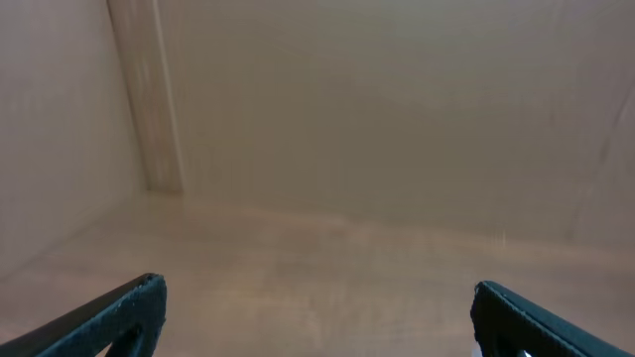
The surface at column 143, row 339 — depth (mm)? 84 mm
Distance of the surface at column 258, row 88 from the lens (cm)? 61.0 cm
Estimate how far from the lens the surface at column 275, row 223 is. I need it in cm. 65.1 cm
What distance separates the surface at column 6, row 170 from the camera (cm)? 47.8 cm
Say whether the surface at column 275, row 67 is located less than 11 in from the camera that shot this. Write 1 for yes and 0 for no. 0
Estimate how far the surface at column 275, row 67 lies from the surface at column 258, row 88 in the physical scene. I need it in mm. 52 mm
